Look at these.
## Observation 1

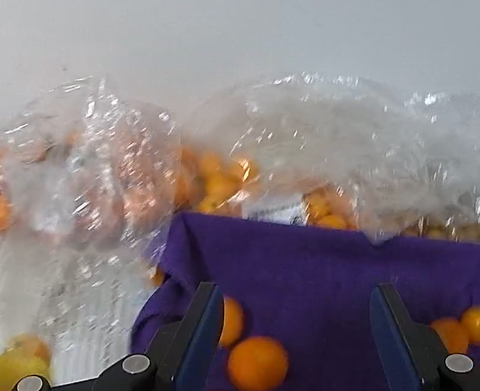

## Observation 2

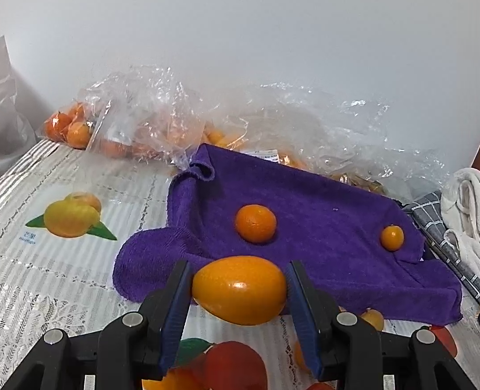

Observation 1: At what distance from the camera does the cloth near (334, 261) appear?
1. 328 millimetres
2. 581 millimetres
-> 1
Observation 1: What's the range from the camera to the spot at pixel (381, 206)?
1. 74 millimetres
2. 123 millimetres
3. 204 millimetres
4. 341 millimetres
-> 4
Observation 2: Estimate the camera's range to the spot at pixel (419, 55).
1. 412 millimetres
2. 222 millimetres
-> 1
